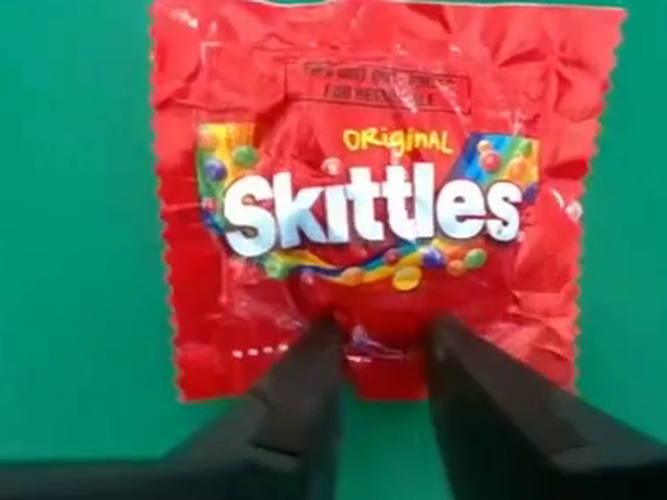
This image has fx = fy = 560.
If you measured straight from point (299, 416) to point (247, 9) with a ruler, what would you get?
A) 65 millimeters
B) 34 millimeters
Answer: A)
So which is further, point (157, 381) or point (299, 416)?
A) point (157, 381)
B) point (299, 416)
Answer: A)
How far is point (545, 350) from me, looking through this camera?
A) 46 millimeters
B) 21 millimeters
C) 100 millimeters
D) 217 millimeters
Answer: C)
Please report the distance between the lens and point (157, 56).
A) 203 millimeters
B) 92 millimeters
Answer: B)
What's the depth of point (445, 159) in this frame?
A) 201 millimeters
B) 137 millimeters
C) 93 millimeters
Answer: C)
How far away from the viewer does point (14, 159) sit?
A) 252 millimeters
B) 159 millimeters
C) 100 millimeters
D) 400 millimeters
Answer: C)
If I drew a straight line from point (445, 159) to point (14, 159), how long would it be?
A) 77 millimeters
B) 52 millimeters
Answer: A)
